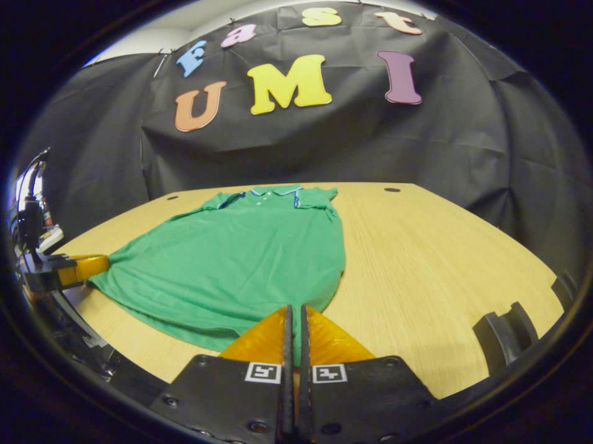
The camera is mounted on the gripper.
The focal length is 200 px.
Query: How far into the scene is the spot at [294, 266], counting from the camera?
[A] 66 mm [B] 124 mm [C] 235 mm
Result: [C]
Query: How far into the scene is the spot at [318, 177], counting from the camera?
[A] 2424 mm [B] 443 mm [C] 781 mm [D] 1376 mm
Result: [C]
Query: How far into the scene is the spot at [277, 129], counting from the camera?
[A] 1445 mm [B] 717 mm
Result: [B]
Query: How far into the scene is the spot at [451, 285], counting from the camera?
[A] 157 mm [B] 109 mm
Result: [A]
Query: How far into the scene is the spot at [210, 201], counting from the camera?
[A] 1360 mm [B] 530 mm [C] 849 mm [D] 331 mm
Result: [B]
